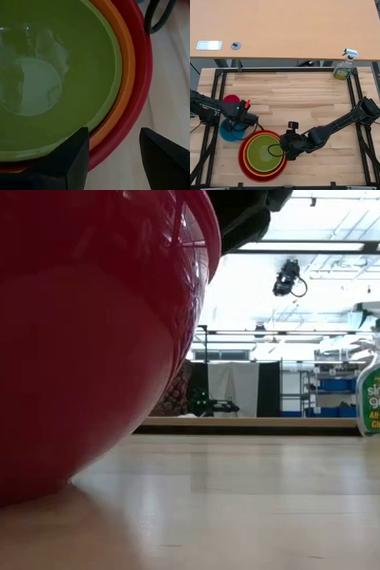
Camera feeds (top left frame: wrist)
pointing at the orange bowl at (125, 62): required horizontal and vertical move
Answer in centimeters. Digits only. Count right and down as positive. 1.5, -3.1
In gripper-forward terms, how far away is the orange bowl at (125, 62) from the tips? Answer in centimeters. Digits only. 7.4
